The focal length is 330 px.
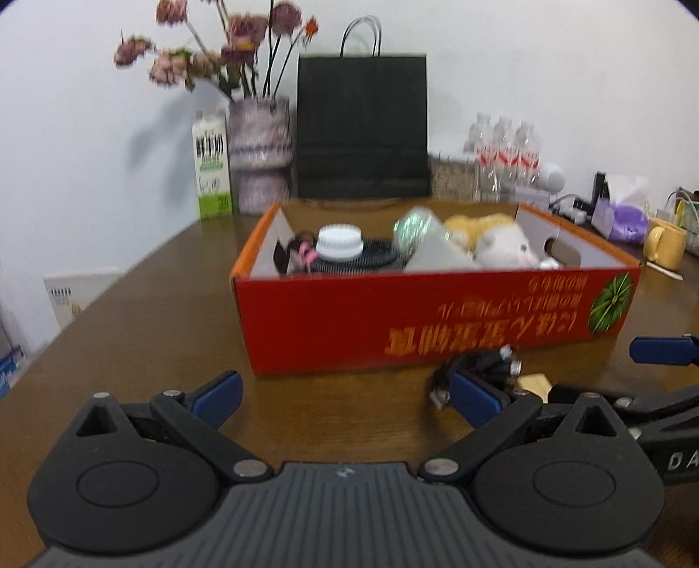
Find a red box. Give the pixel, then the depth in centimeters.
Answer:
[420,315], 19.3 centimeters

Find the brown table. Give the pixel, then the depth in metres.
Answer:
(144,315), 0.287 metres

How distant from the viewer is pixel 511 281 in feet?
0.619

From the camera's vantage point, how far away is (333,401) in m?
0.194

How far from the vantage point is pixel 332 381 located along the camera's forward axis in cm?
21.0

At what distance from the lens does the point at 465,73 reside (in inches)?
24.07

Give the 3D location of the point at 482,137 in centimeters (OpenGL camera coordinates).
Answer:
(31.8, 36.2, -65.5)

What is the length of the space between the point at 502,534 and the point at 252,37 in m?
0.640

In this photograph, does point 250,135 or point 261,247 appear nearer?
point 261,247

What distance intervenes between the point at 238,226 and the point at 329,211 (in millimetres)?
254

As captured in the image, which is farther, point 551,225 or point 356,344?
point 551,225

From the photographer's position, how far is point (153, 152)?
0.680 metres

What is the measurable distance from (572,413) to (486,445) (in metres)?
0.033

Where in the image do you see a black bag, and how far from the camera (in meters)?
(363,127), 0.582 meters

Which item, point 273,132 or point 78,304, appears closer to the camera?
point 273,132

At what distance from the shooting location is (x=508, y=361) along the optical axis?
0.626 feet

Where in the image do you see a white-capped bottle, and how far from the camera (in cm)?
[339,240], 27.8 cm

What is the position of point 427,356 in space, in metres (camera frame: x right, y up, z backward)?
(0.054, -0.043, -0.211)

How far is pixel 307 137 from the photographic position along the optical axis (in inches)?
23.22

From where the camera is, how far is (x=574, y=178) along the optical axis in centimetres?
71.5

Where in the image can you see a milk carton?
(212, 164)

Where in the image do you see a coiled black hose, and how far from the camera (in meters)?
(371, 260), 0.282 meters

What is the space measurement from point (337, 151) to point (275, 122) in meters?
0.139
